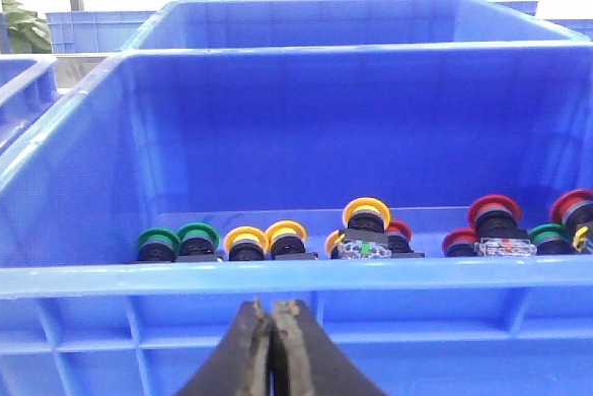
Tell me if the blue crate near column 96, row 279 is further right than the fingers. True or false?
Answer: False
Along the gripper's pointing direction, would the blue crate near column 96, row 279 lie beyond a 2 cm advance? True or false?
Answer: True
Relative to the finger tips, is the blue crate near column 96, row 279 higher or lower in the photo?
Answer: Higher
